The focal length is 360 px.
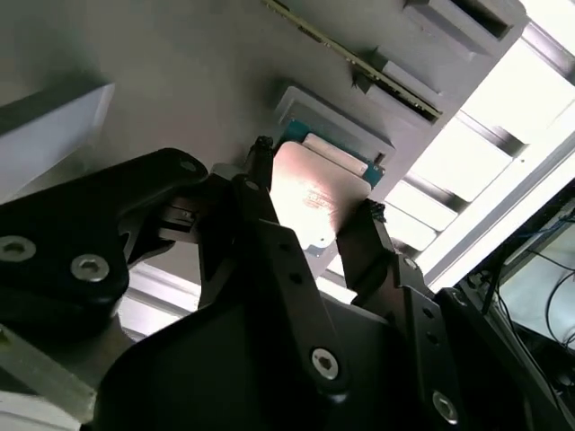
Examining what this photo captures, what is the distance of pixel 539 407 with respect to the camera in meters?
0.08

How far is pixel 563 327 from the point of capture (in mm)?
1279

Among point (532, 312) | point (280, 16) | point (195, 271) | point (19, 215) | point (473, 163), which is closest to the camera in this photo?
point (19, 215)

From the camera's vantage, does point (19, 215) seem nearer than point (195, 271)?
Yes

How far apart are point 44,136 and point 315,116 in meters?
0.10

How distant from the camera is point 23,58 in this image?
0.15 m

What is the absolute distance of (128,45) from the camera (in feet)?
0.49

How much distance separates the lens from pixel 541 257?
109.8 centimetres

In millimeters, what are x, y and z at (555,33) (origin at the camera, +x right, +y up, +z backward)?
(117, 78, -153)

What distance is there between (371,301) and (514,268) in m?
1.24

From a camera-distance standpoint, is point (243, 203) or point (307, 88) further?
point (307, 88)

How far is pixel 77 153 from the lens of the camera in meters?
0.18

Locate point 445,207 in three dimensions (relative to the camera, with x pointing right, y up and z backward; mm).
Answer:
(90, 3, -200)

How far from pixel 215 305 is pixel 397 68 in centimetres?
11.0

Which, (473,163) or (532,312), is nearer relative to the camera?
(473,163)

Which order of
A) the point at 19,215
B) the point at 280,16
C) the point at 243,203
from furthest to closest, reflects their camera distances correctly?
the point at 280,16 → the point at 243,203 → the point at 19,215

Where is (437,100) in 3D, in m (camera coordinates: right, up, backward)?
(0.059, 0.044, -0.138)

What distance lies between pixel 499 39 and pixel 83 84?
0.545ft

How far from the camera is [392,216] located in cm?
20.4

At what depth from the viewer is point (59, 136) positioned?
0.14m

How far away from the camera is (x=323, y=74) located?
157 mm

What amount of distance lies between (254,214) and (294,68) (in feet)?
0.29
